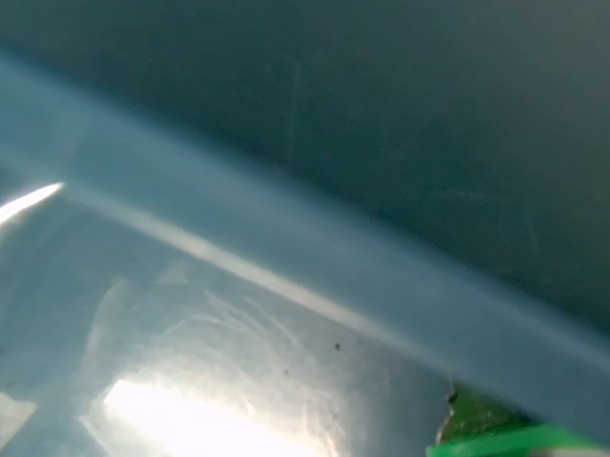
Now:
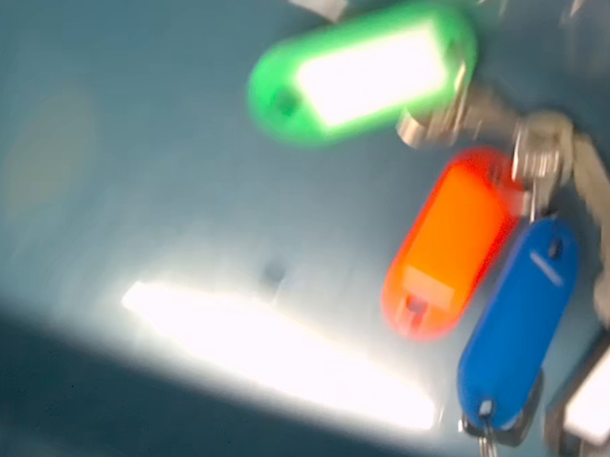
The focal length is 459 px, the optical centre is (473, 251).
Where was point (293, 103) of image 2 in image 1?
moved
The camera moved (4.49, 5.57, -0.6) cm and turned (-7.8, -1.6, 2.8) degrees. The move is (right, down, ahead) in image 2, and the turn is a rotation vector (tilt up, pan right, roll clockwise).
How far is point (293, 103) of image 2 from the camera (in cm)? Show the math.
Same point in image 1: it moved, so can't triangulate
Estimated depth ~ 10.3 cm
